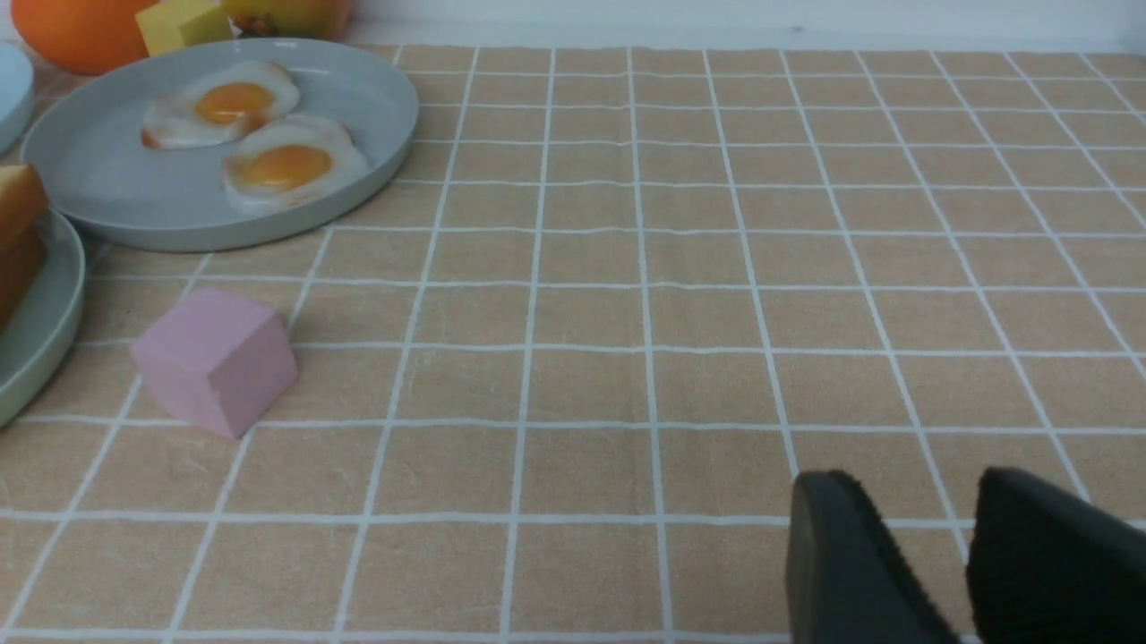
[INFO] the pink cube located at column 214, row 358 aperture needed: 5.3 centimetres
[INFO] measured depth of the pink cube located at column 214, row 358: 26.7 centimetres
